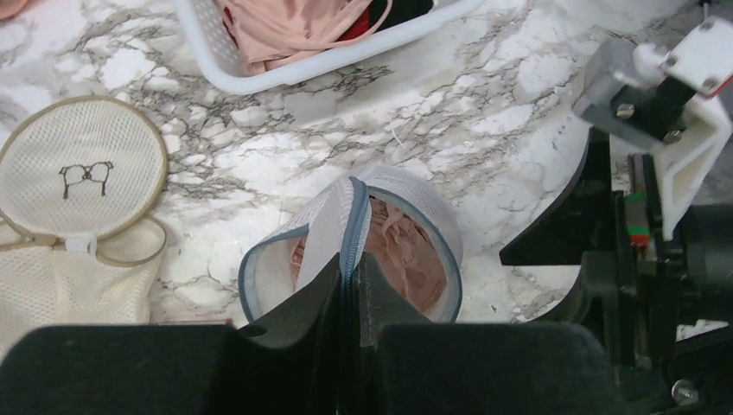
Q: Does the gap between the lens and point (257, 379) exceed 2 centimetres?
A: yes
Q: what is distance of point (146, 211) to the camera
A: About 38.9 centimetres.
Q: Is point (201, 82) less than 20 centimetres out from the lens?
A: no
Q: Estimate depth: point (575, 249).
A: Its depth is about 26.3 centimetres.
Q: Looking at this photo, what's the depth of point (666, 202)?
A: Estimated at 15.4 centimetres.
